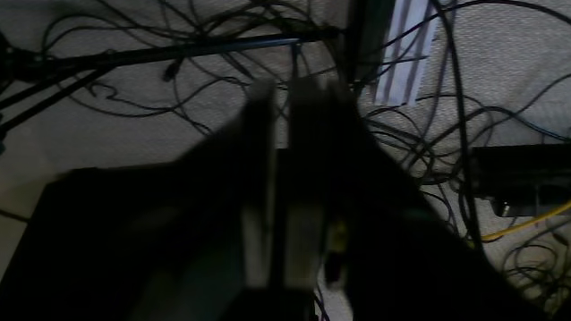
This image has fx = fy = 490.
I'd like to know which is nearer the camera: the spot at <83, 17> or the spot at <146, 125>.

spot at <83, 17>

distance from camera to the spot at <467, 29> in mm? Just the number.

693

How far does the camera sit from the spot at <148, 111> in mm? Just the number.

768

Can you see whether the spot at <91, 132> or the spot at <339, 29> is farther from the camera?

spot at <91, 132>

How far away from the viewer does the spot at <452, 89> sit in mm? Just the number.

761

